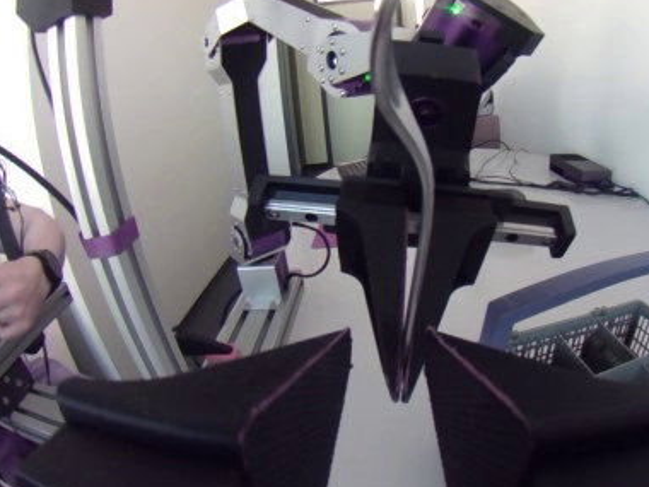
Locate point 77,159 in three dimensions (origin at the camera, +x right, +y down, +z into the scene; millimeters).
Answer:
(-164, -52, 213)

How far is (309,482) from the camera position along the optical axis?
7.4 cm

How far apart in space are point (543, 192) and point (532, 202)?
94.7cm

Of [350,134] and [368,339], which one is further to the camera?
[350,134]

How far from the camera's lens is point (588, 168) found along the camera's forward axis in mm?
947

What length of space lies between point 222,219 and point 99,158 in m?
2.378

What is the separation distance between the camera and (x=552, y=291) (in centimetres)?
18.8

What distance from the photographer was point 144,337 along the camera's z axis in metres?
0.263

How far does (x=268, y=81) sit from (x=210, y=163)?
89.7 cm

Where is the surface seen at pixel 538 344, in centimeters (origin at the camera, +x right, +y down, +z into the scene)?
(19.0, 9.4, 30.4)

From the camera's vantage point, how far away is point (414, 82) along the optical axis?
0.140 metres

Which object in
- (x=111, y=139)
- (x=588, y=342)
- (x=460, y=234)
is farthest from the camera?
(x=588, y=342)

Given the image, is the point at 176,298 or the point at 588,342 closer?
the point at 588,342

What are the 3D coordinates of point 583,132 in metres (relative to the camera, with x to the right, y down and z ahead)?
(0.915, -0.406, 1.128)

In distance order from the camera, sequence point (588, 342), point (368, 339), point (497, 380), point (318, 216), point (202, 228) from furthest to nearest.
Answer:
1. point (202, 228)
2. point (368, 339)
3. point (588, 342)
4. point (318, 216)
5. point (497, 380)

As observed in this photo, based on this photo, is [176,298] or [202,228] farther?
[202,228]

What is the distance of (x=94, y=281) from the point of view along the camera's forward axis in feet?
4.324

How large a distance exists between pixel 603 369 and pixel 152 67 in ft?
6.943

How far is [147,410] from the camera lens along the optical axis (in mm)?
44

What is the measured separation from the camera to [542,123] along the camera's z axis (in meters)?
1.489

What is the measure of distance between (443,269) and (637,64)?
1.120 metres

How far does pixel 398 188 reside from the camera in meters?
0.170

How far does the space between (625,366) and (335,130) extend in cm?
445.6
